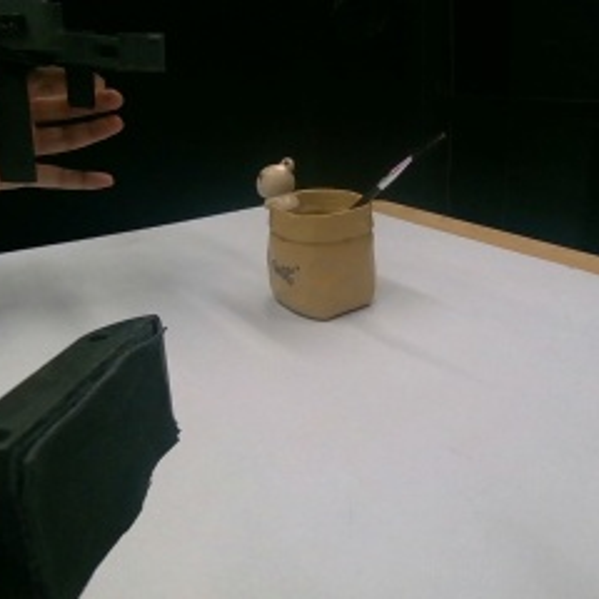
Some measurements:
[request] The cup: how wide (centimeters)? A rough figure will do. Reply in plain English.
[reply] The cup measures 8 cm across.
[request] Estimate the camera's range to the cup. Measure in centimeters. A rough figure will do. Reply in plain English.
[reply] In this image, the depth of the cup is roughly 37 cm.
